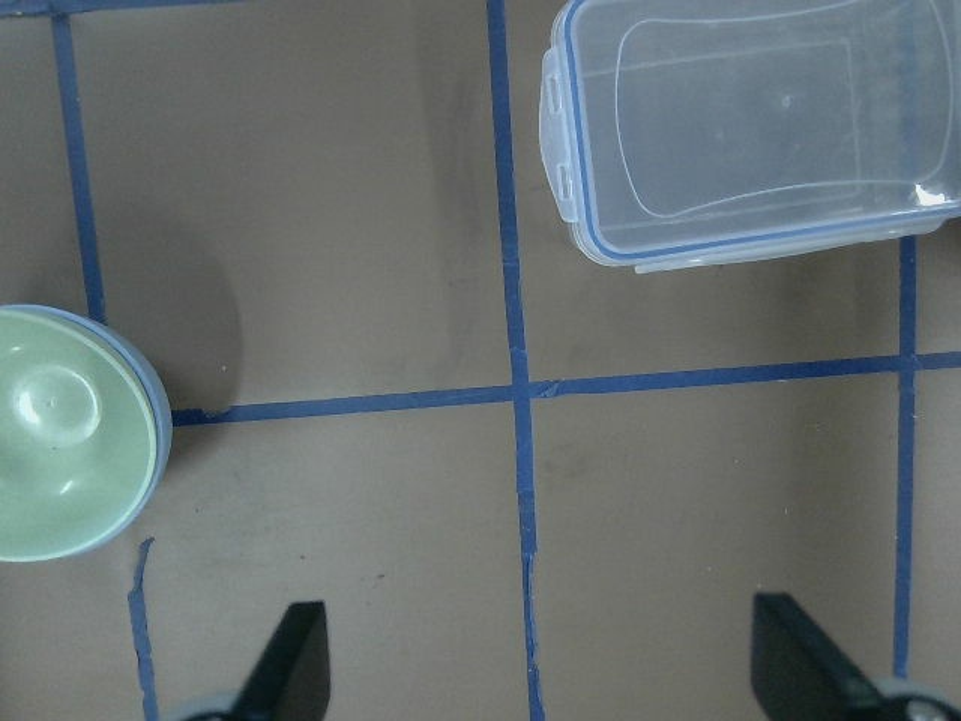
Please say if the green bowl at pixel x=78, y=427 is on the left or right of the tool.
Left

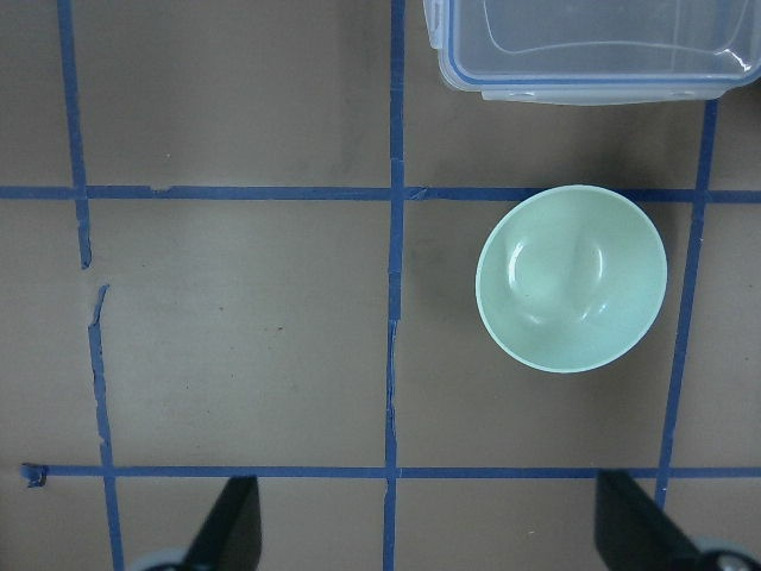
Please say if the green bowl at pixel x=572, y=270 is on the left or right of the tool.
Right

